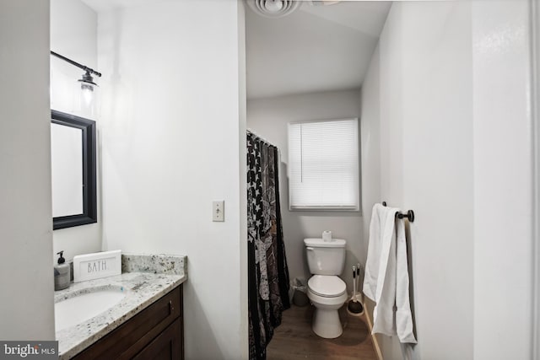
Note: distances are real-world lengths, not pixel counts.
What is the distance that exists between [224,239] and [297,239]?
1795 mm

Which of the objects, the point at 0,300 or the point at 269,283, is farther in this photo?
the point at 269,283

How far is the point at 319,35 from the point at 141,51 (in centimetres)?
124

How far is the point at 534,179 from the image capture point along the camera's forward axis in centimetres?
32

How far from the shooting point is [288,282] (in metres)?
2.85

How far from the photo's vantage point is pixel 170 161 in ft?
4.44

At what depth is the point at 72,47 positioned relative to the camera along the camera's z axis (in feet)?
4.34

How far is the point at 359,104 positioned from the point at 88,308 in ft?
9.77

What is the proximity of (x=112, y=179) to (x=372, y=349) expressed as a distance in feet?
7.83

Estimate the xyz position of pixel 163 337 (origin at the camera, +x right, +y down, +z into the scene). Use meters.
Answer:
(-0.51, 0.76, 1.14)

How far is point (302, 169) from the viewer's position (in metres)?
2.97

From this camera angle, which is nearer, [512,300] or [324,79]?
[512,300]

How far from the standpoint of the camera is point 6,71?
1.48 ft

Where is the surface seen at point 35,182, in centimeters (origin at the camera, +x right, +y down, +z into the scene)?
(-49, 1, 49)

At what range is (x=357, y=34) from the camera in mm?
1774

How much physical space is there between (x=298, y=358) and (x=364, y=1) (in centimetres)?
258

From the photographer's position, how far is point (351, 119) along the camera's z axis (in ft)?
9.25

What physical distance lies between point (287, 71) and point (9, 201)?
2.30 m

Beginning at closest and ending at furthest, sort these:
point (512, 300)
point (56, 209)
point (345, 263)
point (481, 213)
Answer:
point (512, 300) → point (481, 213) → point (56, 209) → point (345, 263)

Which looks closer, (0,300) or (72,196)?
(0,300)

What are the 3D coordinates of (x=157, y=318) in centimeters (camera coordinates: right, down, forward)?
(-53, 65, 111)

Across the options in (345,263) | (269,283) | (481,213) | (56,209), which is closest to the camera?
(481,213)

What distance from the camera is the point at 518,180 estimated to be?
0.34m
